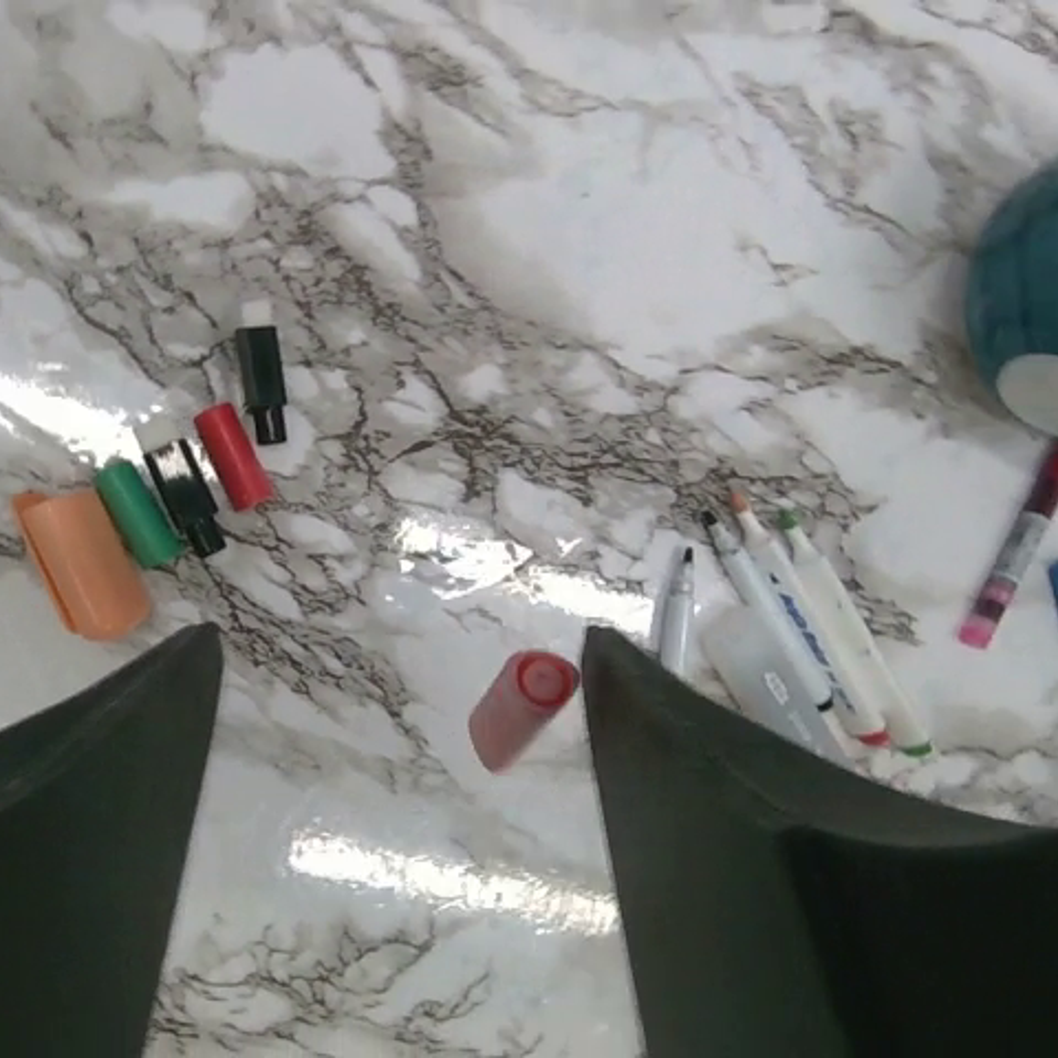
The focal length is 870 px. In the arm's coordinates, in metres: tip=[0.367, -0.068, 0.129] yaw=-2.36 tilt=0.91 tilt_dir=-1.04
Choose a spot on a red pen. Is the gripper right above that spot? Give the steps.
Red pen: at (977, 629)
Spot straight below the gripper: (299, 598)
Offset right in the image ≈ 0.264 m
Offset up in the image ≈ -0.020 m
Image right, in the arm's axes = (cos(yaw), sin(yaw)) = (cos(-2.36), sin(-2.36)) = (-0.710, -0.704)
Image up, in the arm's axes = (-sin(yaw), cos(yaw)) = (0.704, -0.710)
Move = offset right × image right + offset up × image up = 0.264 × (-0.710, -0.704) + (-0.020) × (0.704, -0.710) = (-0.202, -0.172) m
Target = tip + move = (0.367, -0.068) + (-0.202, -0.172) = (0.165, -0.240) m
Distance to move = √((-0.202)² + (-0.172)²) = 0.265 m
Lined up (within 0.02 m)? 0.265 ≥ 0.02, so no
